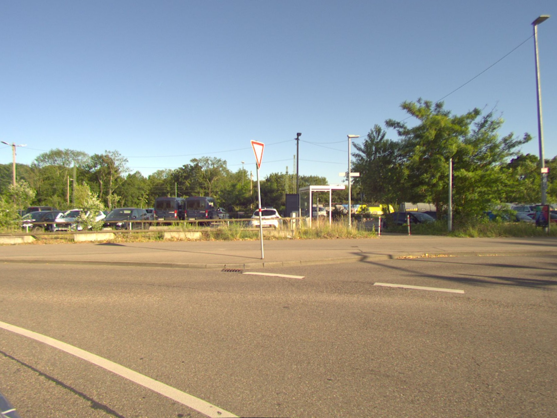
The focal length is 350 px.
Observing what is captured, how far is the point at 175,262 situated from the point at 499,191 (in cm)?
1525

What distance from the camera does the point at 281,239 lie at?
14773 mm

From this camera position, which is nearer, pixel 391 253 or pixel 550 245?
pixel 391 253

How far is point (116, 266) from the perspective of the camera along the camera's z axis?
381 inches

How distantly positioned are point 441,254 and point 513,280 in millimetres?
3609

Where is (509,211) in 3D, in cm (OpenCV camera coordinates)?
(1061, 11, 1679)

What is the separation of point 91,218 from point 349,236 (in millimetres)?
12748

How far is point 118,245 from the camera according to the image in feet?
47.6

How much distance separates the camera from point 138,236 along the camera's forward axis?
16.1 metres

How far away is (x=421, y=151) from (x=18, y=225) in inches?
840

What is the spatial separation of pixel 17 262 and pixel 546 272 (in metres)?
14.2

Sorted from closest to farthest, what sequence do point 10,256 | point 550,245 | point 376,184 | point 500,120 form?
point 10,256 < point 550,245 < point 500,120 < point 376,184

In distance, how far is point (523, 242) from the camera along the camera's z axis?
1284 cm

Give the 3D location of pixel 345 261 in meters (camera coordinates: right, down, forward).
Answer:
(1.84, 1.42, 9.76)

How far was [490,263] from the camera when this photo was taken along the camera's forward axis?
30.6 feet

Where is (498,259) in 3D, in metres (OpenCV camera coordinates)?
(6.05, 1.36, 10.02)

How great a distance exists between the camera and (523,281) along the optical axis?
696cm

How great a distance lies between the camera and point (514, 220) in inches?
623

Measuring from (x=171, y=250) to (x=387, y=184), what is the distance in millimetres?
13322

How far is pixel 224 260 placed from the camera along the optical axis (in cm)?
974

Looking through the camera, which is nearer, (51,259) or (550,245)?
(51,259)

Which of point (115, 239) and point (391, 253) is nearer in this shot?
point (391, 253)

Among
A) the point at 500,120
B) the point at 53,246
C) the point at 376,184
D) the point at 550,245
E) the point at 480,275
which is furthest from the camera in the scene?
the point at 376,184
